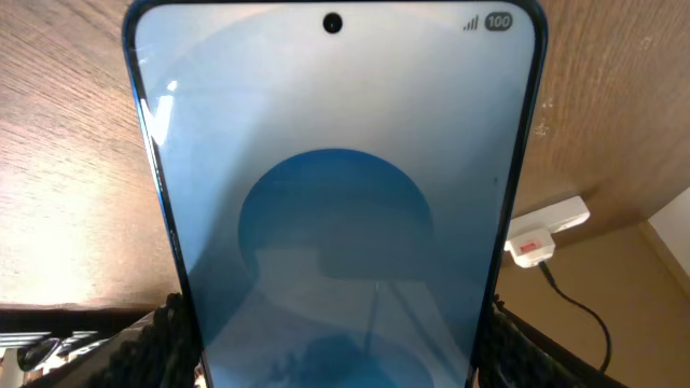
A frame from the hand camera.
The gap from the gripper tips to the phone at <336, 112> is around 5.7 cm.
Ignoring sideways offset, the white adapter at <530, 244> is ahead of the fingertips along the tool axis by 29.1 cm.
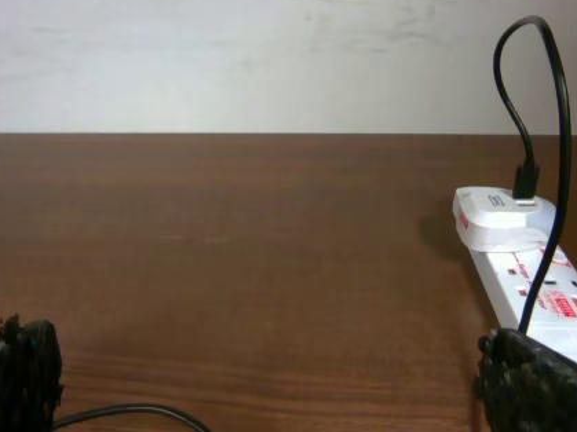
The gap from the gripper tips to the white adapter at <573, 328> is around 27.0 cm.
